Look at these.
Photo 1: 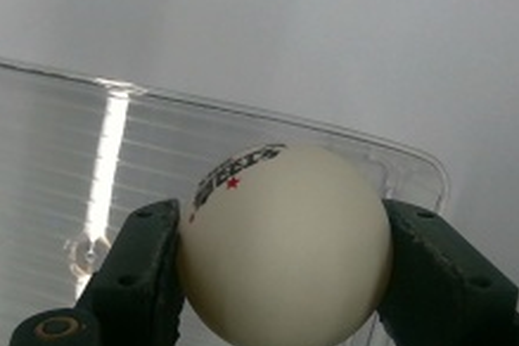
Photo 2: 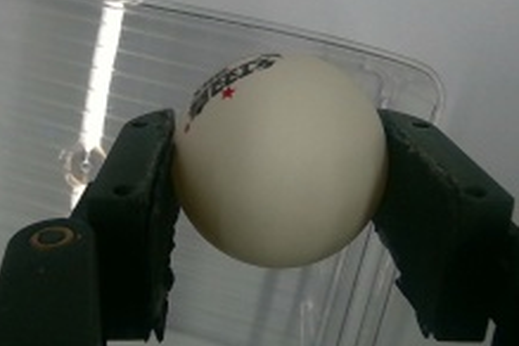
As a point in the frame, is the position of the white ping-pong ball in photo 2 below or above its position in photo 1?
above

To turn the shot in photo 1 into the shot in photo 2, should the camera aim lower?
yes

